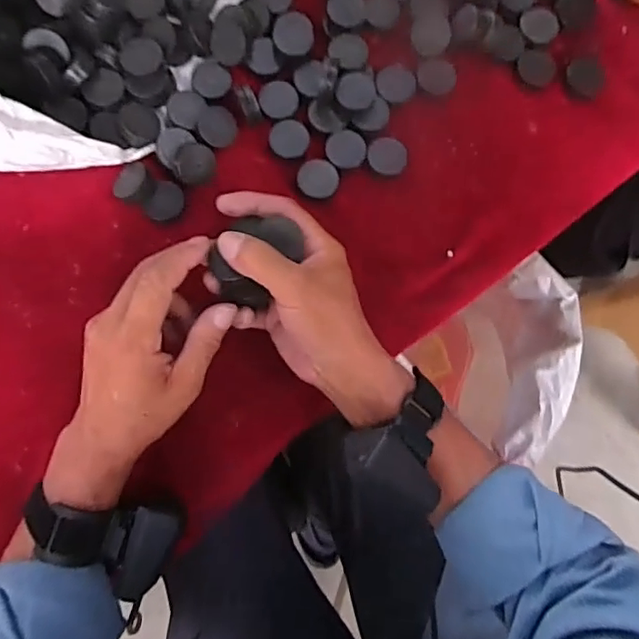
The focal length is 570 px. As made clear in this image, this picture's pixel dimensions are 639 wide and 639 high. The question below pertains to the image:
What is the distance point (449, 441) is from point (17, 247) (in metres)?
0.358

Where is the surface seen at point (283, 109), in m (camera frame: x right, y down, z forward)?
(-0.029, -0.171, 0.464)

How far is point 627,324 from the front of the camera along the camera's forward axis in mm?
1089

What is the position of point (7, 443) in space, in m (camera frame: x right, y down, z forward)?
(-0.232, 0.092, 0.423)

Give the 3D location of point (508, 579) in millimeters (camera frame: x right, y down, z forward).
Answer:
(123, 169, 370)

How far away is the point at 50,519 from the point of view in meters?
0.356

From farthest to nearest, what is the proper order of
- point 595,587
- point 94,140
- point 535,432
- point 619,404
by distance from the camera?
point 619,404 > point 535,432 > point 94,140 > point 595,587

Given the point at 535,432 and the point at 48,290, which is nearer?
the point at 48,290

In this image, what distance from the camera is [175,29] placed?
1.504ft

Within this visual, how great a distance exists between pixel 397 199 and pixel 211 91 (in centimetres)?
17.4

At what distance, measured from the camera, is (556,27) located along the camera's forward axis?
0.492 metres

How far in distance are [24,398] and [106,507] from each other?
0.394ft

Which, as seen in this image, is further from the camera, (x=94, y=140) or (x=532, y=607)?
(x=94, y=140)

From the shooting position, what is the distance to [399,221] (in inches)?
18.11

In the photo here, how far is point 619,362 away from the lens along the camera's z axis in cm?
119.5

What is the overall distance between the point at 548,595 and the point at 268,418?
225 millimetres

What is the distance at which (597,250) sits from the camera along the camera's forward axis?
0.637m

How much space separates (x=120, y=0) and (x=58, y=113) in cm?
10.3

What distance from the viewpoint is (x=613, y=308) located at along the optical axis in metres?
1.131

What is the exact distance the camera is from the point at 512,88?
0.481 m

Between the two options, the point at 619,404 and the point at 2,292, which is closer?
the point at 2,292

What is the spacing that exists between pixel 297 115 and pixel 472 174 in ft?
0.500

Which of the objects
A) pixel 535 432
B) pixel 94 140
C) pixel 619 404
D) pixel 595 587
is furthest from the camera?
pixel 619 404
